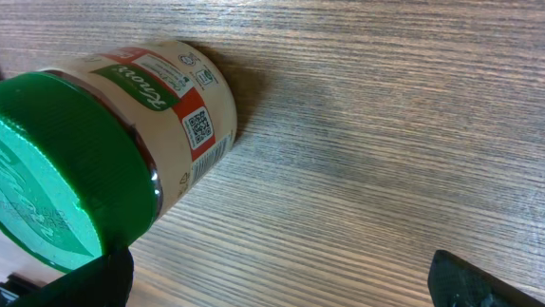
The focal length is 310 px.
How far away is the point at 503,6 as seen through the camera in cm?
9.2

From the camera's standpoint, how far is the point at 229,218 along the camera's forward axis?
193 millimetres

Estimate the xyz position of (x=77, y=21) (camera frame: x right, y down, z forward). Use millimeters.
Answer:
(-103, -70, 163)

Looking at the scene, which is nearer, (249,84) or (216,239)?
(249,84)

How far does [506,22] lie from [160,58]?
11.9 cm

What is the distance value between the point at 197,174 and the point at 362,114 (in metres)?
0.072

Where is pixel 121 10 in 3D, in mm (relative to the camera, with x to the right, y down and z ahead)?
(-73, -69, 149)

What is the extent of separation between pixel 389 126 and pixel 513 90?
0.139 feet

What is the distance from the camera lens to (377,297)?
0.575ft

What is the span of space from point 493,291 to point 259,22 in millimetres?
116

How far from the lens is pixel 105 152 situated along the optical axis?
0.087 metres

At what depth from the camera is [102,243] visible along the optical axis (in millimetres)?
88

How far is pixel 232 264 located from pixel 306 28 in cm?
16.4

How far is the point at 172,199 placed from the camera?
0.113 metres

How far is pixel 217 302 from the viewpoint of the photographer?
0.822 ft

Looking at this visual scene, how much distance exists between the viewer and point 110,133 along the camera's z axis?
89 mm

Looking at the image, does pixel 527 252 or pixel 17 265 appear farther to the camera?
pixel 17 265

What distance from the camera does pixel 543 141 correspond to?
0.105 metres

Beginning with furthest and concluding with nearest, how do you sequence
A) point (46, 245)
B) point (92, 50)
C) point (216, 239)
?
point (216, 239), point (92, 50), point (46, 245)

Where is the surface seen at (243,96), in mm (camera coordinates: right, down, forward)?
(-14, -27, 145)

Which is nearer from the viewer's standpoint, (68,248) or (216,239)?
(68,248)

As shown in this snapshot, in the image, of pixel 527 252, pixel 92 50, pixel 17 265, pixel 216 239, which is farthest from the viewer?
pixel 17 265

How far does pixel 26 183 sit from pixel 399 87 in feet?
0.415
